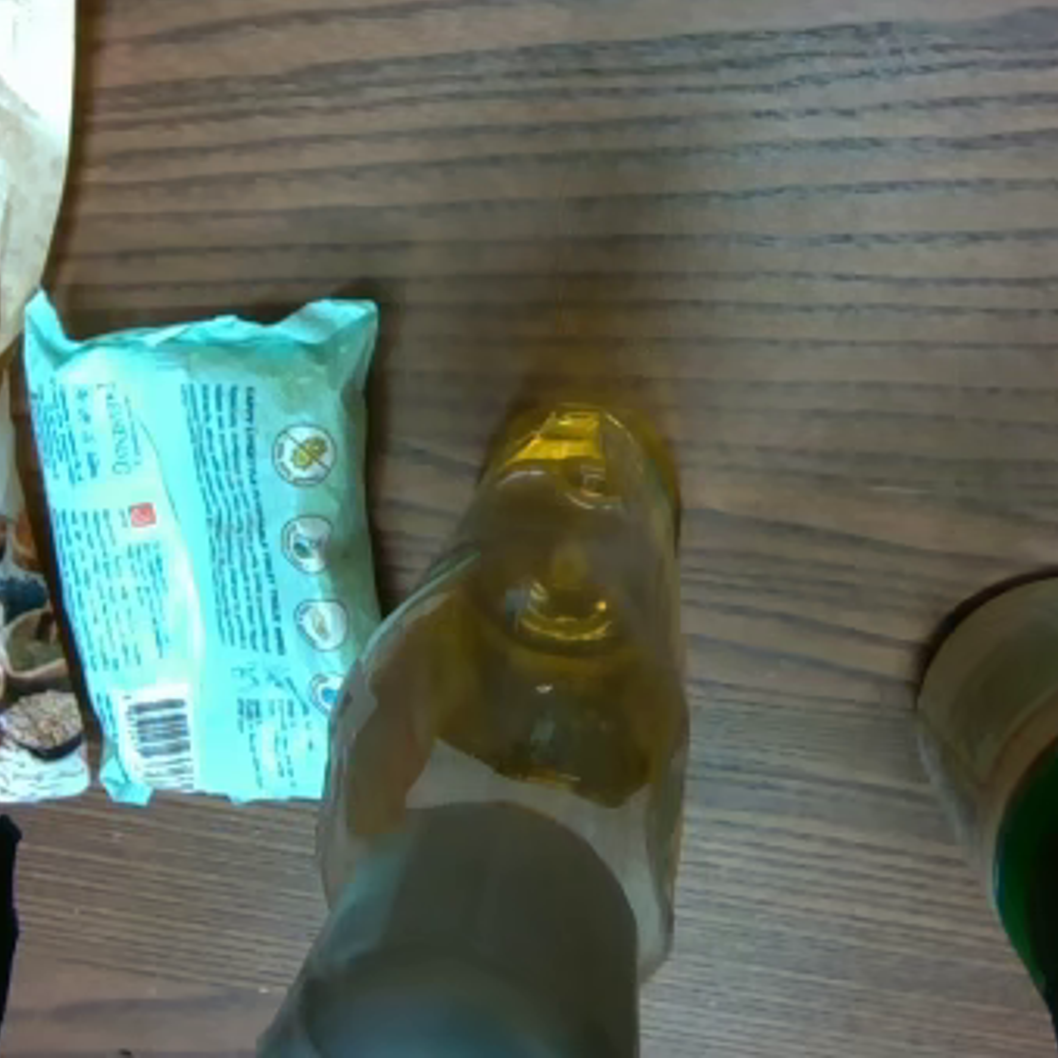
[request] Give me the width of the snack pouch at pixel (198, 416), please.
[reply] Around 0.070 m, I'd say.
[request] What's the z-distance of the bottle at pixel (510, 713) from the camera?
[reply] The depth is 0.105 m.
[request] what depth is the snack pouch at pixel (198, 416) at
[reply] It's roughly 0.207 m from the lens.
